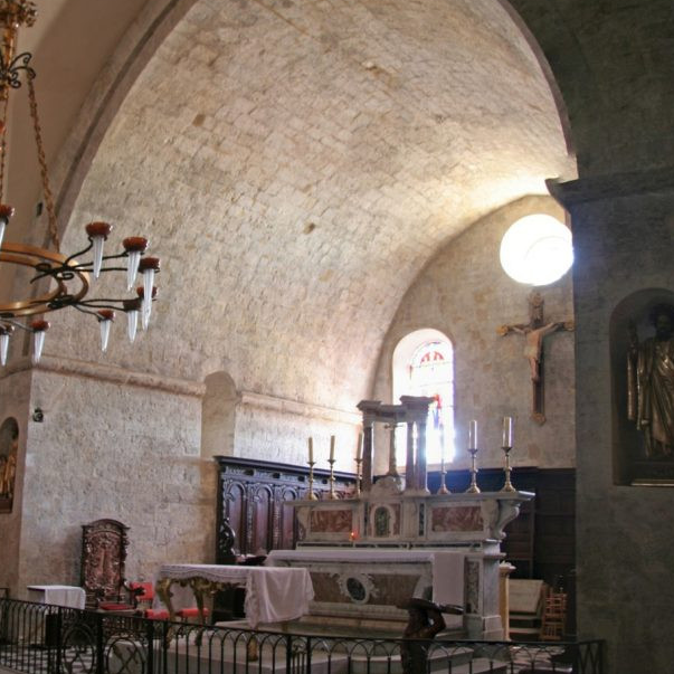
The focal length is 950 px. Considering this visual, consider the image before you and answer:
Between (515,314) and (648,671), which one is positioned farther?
(515,314)

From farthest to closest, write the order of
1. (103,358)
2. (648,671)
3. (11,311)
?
1. (103,358)
2. (11,311)
3. (648,671)

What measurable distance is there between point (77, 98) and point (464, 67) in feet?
17.4

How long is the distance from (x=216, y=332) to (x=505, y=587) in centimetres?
612

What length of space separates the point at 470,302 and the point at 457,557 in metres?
8.07

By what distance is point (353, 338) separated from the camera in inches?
687

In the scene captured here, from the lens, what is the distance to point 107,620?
1188 centimetres

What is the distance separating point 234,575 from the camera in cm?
907

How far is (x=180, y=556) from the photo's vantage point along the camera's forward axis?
14233 millimetres

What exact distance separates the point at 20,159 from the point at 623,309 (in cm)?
938

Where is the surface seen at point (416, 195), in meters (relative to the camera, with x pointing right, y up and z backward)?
(1.34, 2.39, -16.02)

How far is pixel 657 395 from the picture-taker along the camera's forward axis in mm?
6546

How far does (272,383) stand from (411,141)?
15.1 ft

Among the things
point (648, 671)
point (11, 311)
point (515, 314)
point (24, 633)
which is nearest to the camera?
point (648, 671)

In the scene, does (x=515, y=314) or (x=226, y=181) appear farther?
(x=515, y=314)

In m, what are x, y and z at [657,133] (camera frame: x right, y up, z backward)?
(2.26, 1.43, -6.73)

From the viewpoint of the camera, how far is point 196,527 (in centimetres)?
1452

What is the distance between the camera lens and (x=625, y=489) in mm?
6488

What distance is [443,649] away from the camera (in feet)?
30.5

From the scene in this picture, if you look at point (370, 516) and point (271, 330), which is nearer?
point (370, 516)

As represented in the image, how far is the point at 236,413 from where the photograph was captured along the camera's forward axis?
1530 centimetres

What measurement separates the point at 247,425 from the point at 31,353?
12.8ft

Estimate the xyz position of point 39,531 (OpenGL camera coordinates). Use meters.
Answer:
(-3.96, -2.59, -12.62)
